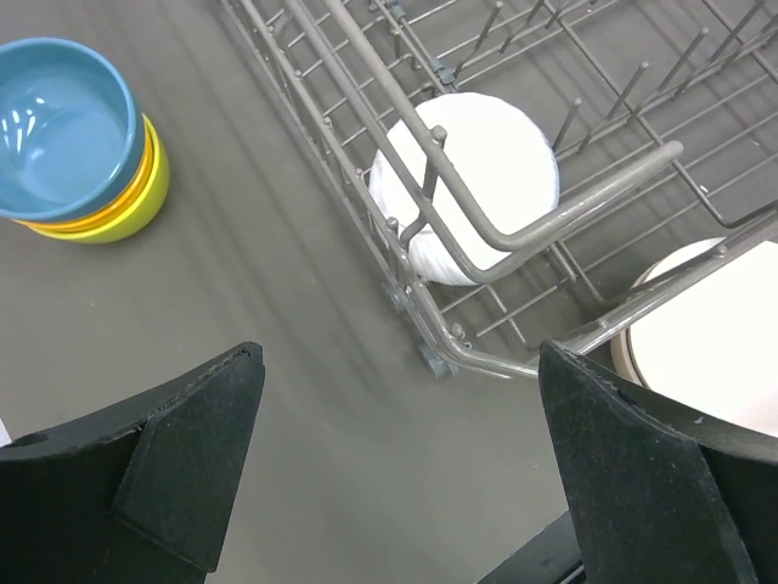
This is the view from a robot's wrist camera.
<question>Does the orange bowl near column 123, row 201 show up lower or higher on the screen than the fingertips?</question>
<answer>higher</answer>
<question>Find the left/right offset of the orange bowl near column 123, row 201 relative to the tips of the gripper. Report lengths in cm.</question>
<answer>18.1 cm left</answer>
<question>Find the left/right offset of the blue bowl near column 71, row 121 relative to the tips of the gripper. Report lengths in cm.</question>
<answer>22.4 cm left</answer>
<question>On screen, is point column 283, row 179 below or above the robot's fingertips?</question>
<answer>above</answer>
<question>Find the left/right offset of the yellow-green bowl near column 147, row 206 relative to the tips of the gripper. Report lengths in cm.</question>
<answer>17.9 cm left</answer>
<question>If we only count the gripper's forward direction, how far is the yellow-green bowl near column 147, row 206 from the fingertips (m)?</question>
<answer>about 0.180 m</answer>
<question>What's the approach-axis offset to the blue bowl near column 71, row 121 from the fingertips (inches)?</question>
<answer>about 8.3 in</answer>
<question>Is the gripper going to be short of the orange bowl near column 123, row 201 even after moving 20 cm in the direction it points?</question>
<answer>nope</answer>
